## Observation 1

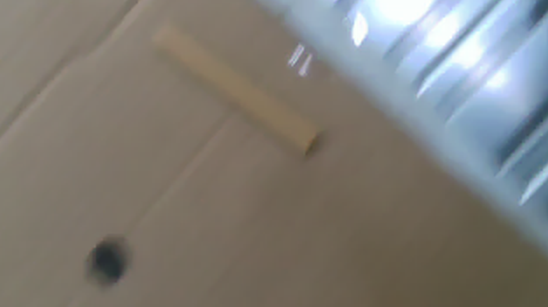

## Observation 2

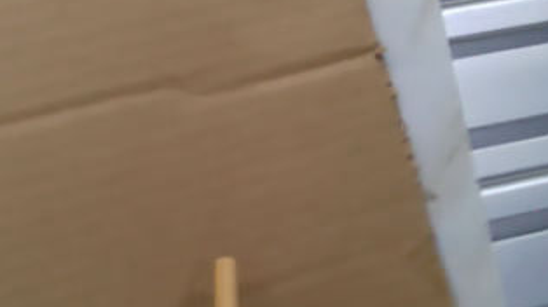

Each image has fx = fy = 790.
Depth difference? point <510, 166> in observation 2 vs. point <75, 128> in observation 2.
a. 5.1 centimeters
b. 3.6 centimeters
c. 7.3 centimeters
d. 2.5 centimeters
a.

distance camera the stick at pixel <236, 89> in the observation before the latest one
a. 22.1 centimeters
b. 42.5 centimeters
b.

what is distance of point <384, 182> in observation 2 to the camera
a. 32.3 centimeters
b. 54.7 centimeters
a.

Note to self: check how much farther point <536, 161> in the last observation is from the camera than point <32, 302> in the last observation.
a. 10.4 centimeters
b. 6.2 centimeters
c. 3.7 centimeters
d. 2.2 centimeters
b.

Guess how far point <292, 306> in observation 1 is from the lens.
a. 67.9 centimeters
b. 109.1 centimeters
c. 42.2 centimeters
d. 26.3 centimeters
c.

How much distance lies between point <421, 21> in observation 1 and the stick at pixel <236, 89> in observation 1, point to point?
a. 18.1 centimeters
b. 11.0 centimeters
b.

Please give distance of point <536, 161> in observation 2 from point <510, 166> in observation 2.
1.3 centimeters.

